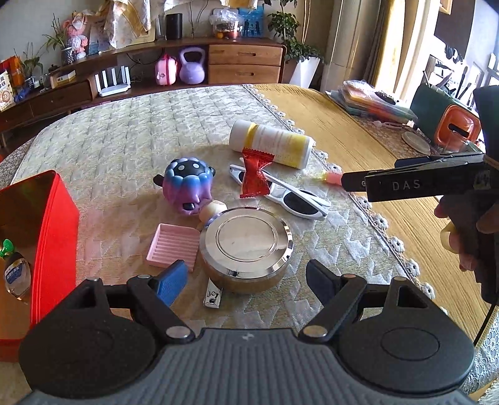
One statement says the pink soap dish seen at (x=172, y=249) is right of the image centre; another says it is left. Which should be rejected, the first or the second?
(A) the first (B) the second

A

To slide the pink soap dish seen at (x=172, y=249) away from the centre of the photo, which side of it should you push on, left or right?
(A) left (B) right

B

